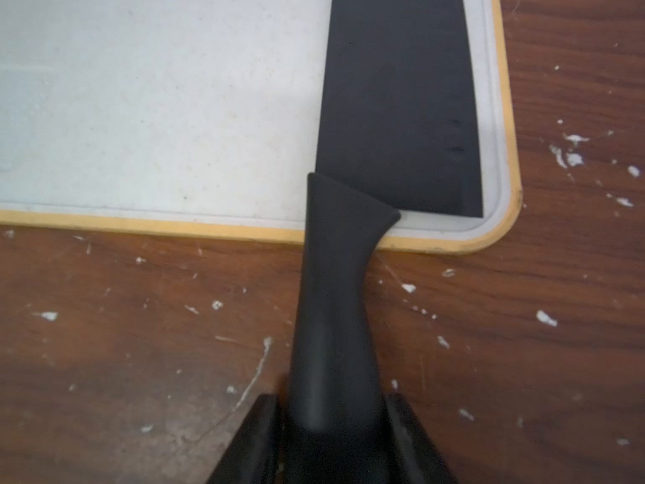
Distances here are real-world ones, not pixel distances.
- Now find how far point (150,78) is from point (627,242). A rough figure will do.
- 22 cm.
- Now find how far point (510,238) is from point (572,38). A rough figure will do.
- 11 cm.
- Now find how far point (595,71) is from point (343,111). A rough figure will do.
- 12 cm.
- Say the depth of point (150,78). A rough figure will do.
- 13 cm.
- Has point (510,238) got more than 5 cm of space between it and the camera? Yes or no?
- Yes.
